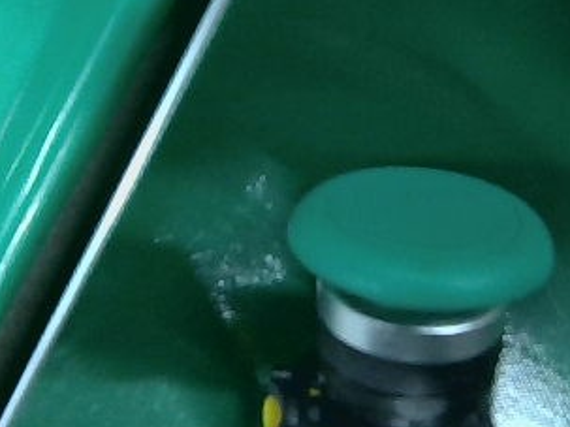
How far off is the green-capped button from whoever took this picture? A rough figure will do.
Approx. 5 inches.

